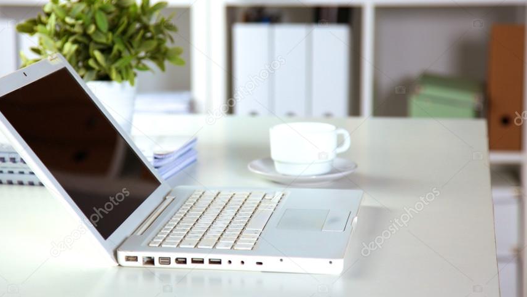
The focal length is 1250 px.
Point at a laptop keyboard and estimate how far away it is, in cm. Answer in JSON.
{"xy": [219, 220], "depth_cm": 142.1}
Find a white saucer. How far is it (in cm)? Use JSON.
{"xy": [302, 181], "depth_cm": 161.9}
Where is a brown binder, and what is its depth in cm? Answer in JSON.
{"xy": [506, 87], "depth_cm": 266.3}
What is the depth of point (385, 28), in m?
2.947
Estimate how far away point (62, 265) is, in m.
1.347
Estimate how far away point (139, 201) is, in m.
1.454
